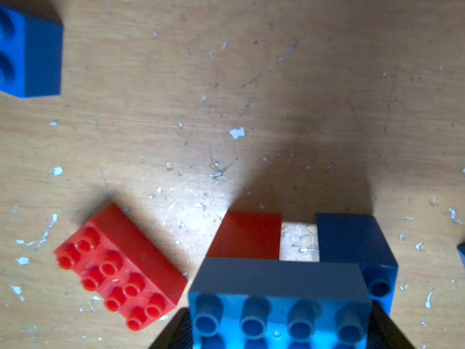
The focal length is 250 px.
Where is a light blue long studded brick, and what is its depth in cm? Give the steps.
Location: (278, 314)
Endpoints: (191, 314), (368, 322)
Span in pixels = √((368 − 191)² + (322 − 314)²) = 177 px
True span ≈ 5.5 cm
Distance from the camera = focal length × true span ÷ span in pixels = 250 × 5.5 ÷ 177 = 7.8 cm
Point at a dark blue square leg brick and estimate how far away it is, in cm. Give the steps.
Location: (351, 240)
Endpoints: (316, 215), (396, 277)
Span in pixels = √((396 − 316)² + (277 − 215)²) = 101 px
True span ≈ 4.7 cm
Distance from the camera = focal length × true span ÷ span in pixels = 250 × 4.7 ÷ 101 = 11.6 cm
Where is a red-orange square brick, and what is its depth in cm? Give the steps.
Location: (120, 267)
Endpoints: (81, 228), (163, 314)
Span in pixels = √((163 − 81)² + (314 − 228)²) = 119 px
True span ≈ 6.0 cm
Distance from the camera = focal length × true span ÷ span in pixels = 250 × 6.0 ÷ 119 = 12.6 cm
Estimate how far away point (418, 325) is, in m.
0.161
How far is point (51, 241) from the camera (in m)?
0.154
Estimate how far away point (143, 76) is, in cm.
12.0
